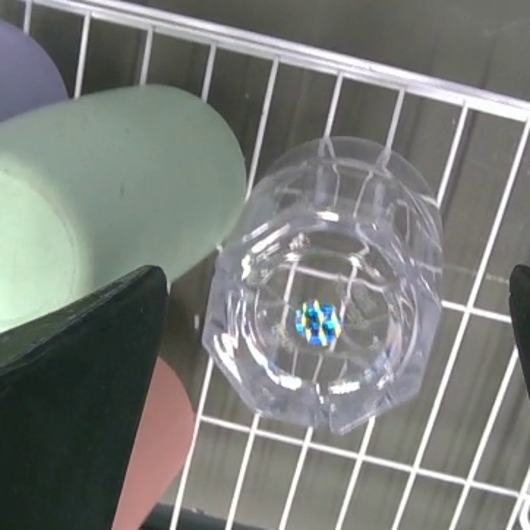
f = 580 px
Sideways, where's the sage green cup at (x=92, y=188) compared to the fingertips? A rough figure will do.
left 6 centimetres
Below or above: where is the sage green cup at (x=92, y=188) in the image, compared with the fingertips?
above
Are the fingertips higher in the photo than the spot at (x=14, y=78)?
no
